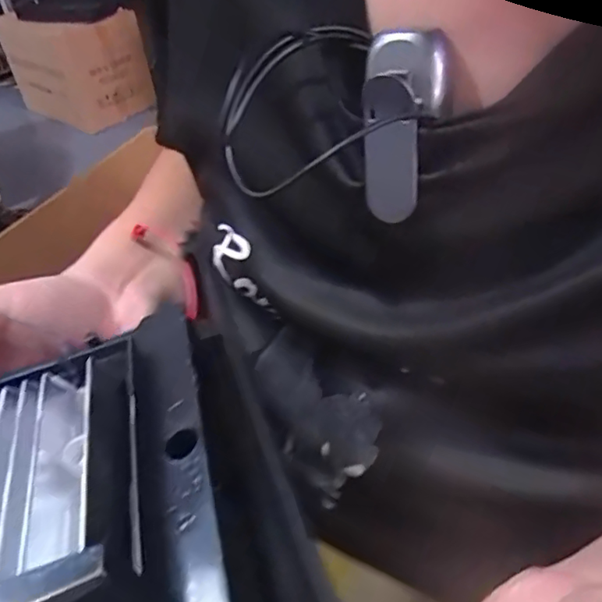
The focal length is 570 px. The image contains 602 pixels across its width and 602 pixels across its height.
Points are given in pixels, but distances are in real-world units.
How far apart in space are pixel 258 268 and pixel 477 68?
128 mm

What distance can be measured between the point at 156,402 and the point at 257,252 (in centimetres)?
9.9

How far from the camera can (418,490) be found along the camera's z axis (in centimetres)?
25.1

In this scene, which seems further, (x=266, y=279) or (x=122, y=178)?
(x=122, y=178)

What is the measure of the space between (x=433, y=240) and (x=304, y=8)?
0.086 meters

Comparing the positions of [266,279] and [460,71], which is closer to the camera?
[460,71]

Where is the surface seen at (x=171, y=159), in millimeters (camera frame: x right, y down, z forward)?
(-94, -103, 413)

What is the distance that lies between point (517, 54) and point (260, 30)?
0.301 feet

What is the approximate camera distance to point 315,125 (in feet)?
0.635

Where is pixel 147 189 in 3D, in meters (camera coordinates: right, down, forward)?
(-0.105, -0.076, 0.389)

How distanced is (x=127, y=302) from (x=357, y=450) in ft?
0.438

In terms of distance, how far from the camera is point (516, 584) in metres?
0.176

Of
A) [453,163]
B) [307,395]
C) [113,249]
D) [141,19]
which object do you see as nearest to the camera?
[453,163]

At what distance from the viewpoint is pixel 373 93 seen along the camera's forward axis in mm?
167

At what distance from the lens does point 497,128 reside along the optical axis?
15.7cm

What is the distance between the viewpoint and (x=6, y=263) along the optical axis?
31.60 inches

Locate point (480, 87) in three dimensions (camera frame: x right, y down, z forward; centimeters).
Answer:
(5.4, -6.4, 17.1)

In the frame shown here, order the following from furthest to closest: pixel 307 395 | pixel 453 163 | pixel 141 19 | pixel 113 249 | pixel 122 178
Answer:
pixel 141 19 > pixel 122 178 > pixel 113 249 > pixel 307 395 > pixel 453 163

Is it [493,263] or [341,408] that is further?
[341,408]

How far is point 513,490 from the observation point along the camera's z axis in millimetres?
232

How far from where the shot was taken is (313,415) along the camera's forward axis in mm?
270

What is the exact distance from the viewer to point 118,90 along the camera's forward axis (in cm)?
257.5
